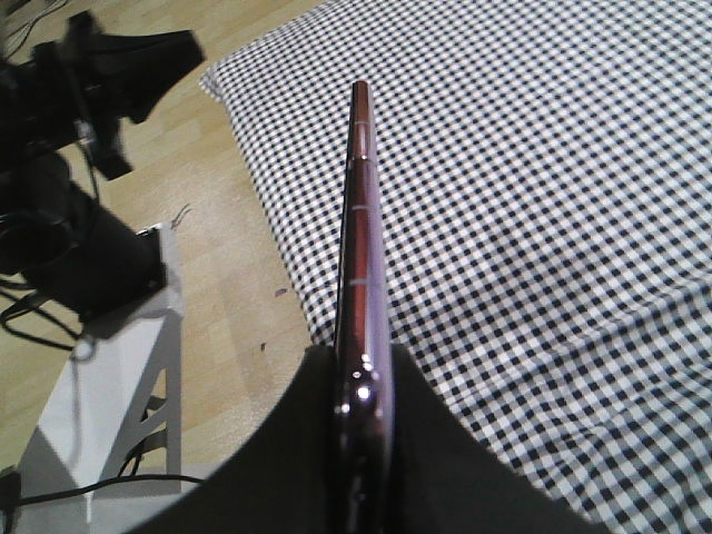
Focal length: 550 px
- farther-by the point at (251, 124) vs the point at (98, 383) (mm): 534
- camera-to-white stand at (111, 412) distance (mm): 499
